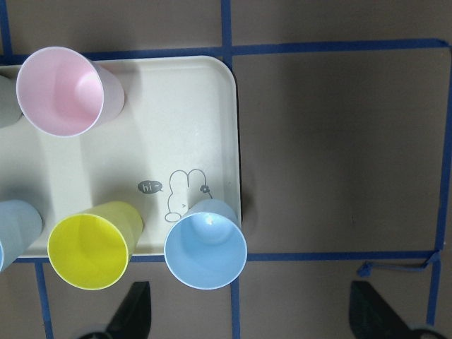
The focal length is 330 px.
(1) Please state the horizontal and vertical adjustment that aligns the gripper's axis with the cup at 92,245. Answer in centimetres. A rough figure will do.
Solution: Move 16 centimetres left and 5 centimetres down.
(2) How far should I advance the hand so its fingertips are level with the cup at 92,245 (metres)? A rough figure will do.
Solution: Looks like 0.19 metres.
